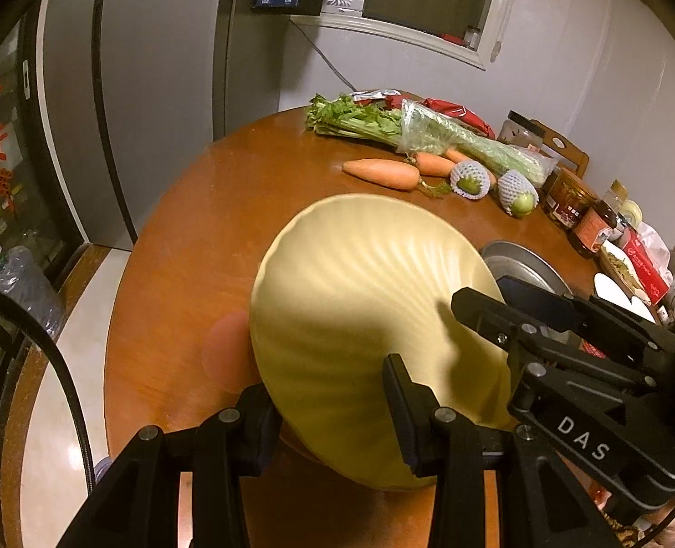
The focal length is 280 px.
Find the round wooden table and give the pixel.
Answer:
(232, 208)

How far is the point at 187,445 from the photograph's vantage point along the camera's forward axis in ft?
0.20

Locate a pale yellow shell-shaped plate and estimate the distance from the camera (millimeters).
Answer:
[360,318], 132 millimeters

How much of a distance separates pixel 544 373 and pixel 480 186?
0.32 metres

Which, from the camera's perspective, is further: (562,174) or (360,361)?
(562,174)

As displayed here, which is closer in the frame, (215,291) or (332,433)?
(332,433)

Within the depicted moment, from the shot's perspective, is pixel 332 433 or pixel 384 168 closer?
pixel 332 433

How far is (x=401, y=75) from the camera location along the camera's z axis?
1.03 meters

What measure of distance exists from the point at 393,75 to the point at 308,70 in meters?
0.39

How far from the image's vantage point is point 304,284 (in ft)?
0.40

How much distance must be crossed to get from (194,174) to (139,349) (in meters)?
0.21

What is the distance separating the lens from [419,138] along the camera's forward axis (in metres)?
0.36

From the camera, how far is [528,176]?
1.172 feet

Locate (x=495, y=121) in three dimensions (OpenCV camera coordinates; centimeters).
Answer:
(79.9, -79.4, 110.3)

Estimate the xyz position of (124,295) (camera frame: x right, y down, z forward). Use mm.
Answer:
(-154, 13, 158)

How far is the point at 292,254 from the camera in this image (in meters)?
0.12

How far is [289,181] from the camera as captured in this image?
0.29 meters

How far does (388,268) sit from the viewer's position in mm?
152

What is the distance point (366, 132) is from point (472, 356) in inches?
13.38
